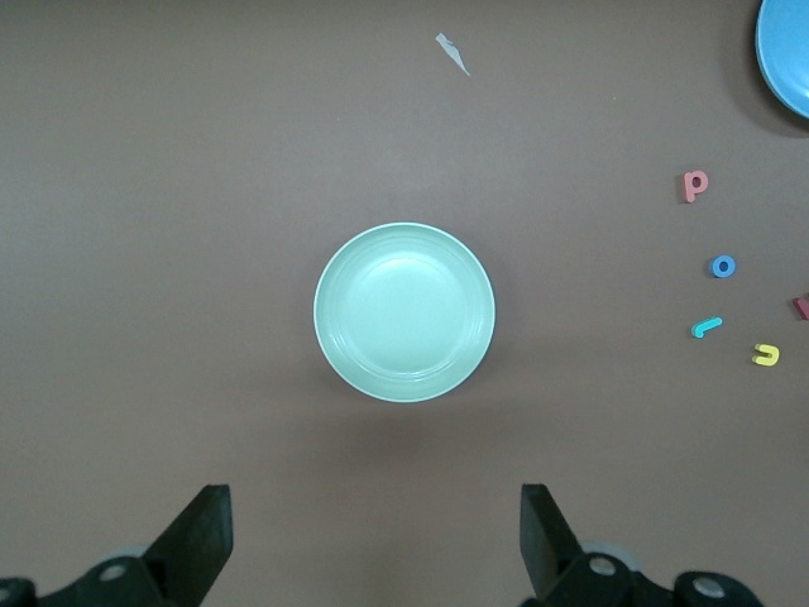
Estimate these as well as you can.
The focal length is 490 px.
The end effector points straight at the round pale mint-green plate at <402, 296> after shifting 0 centimeters to the right and 4 centimeters up.
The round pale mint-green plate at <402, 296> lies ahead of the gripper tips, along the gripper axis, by 39 centimeters.
